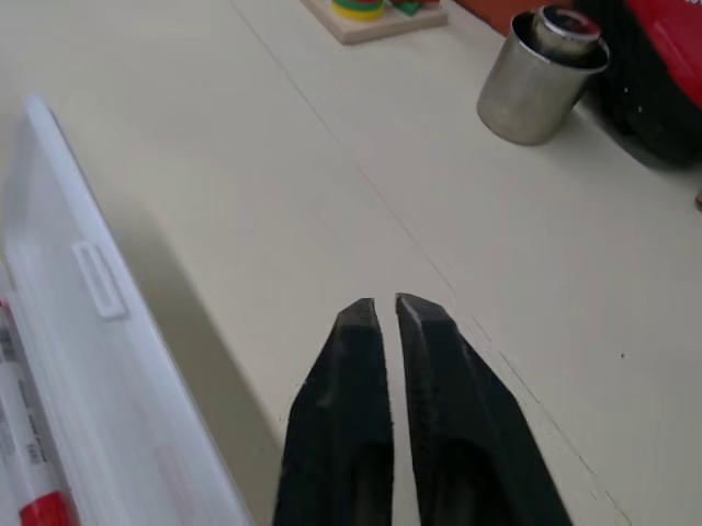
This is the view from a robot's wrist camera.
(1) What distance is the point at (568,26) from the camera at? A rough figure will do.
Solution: 0.31 metres
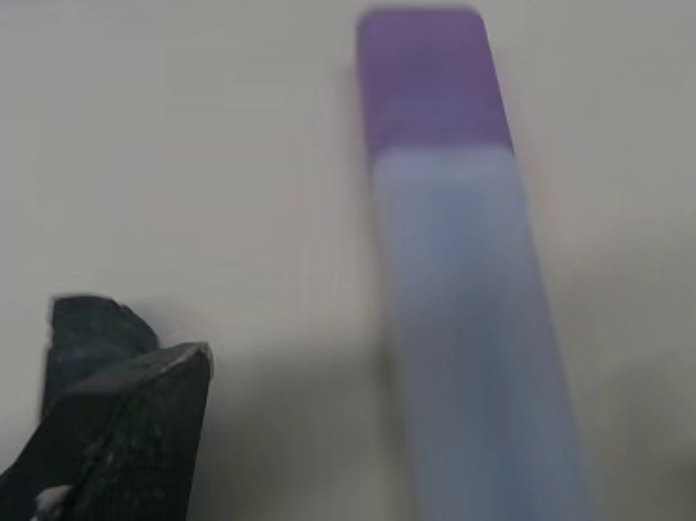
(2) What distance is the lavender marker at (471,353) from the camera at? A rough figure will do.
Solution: 0.11 metres
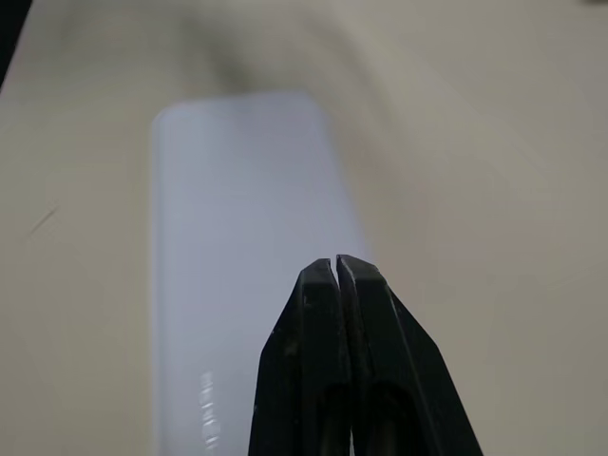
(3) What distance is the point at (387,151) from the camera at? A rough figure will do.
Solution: 0.21 metres
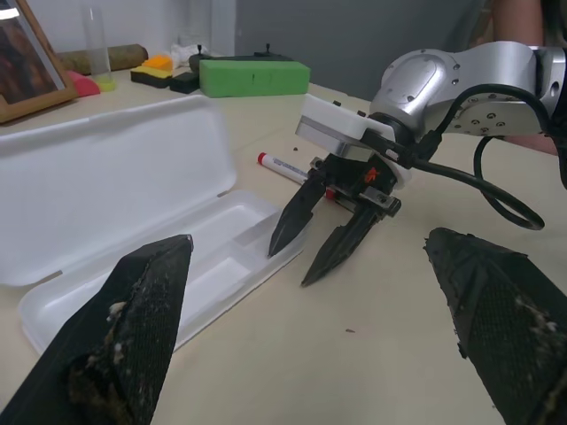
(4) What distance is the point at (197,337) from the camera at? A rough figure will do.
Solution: 0.22 metres
